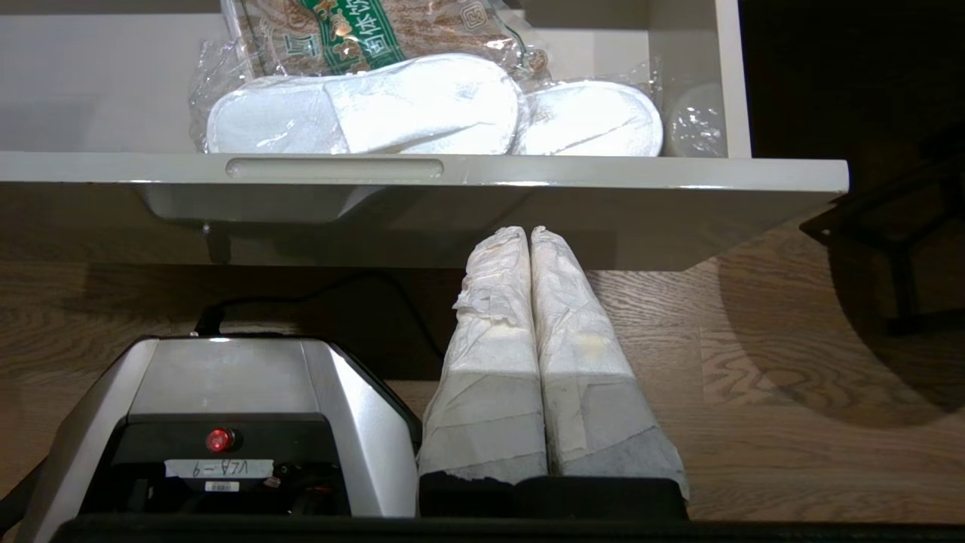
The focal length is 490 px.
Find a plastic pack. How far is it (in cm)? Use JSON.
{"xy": [310, 36], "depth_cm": 45.7}
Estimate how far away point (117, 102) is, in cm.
50.1
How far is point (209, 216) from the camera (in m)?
0.335
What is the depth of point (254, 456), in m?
0.565
